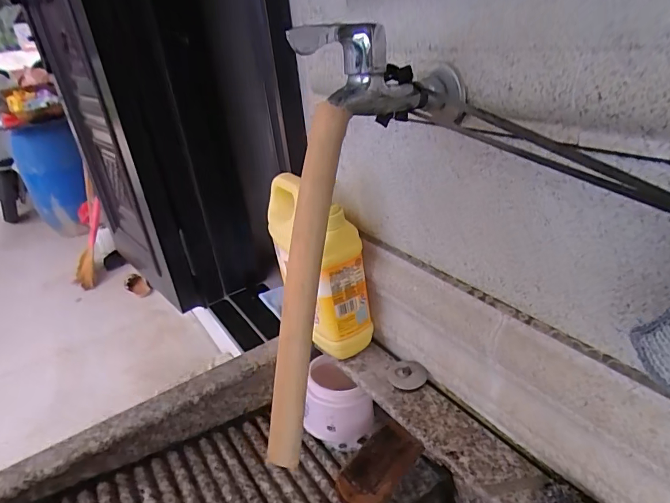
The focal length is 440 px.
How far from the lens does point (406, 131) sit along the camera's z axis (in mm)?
430

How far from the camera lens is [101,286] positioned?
2.356 m

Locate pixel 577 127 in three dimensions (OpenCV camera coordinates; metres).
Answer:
(0.152, -0.078, 0.276)

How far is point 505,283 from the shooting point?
0.389 metres

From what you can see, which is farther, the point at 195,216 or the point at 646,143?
the point at 195,216

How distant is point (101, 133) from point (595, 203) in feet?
5.300

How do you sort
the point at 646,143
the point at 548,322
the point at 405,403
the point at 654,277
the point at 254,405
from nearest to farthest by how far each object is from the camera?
1. the point at 646,143
2. the point at 654,277
3. the point at 548,322
4. the point at 405,403
5. the point at 254,405

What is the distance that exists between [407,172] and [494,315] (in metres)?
0.167

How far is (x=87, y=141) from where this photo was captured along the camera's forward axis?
1698mm

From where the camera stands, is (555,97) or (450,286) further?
(450,286)

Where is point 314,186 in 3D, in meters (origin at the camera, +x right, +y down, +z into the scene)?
(-0.013, -0.042, 0.283)

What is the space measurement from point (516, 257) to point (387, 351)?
0.274 meters

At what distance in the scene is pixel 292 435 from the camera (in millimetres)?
302

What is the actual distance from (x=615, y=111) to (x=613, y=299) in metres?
0.135

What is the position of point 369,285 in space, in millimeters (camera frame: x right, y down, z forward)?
(44, 43, 552)

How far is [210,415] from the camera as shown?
1.899 ft

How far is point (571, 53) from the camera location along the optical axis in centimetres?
25.8

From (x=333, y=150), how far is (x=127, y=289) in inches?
90.80

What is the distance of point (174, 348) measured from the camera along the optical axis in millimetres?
1947

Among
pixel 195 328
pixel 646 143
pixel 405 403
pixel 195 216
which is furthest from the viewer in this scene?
pixel 195 328

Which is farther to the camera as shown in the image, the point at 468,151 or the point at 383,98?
the point at 468,151

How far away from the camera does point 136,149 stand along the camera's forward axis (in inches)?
52.32

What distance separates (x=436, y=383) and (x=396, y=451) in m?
0.094
